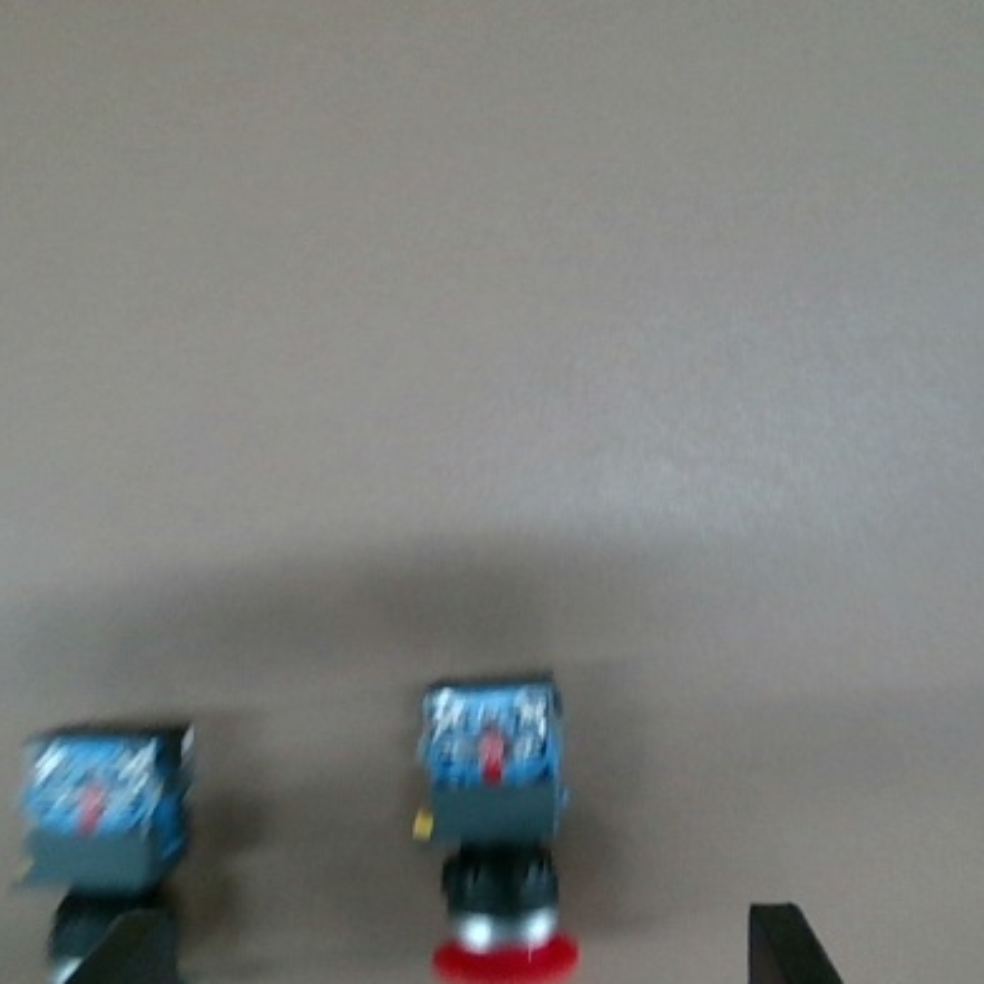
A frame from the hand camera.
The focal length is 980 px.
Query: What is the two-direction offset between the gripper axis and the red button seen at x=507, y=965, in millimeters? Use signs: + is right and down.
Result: (6, 54)
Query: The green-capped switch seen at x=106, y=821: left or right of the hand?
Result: left
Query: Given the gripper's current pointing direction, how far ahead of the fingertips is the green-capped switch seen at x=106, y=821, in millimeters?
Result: 88
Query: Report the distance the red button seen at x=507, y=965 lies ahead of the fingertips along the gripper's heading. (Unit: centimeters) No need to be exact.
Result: 8
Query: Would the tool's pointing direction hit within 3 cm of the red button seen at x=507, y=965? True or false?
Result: false
